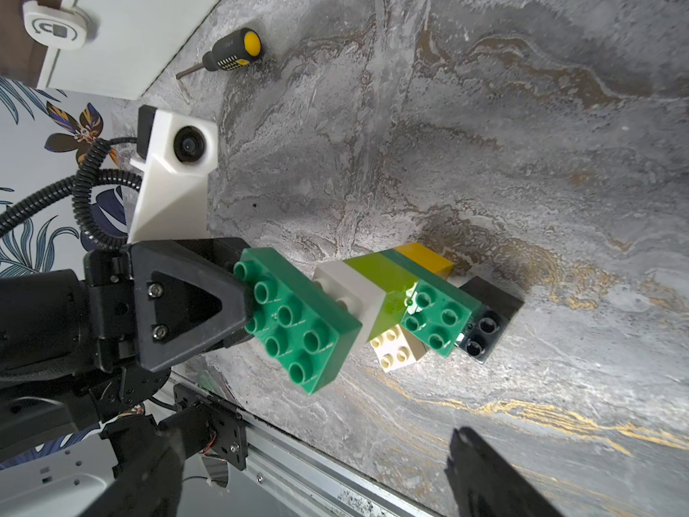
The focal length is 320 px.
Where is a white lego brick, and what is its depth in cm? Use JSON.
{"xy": [340, 280], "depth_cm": 15.3}
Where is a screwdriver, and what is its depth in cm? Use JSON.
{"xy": [238, 49], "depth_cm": 30.7}
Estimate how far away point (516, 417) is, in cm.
21.3
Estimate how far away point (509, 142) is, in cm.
19.5
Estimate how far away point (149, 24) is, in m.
0.359
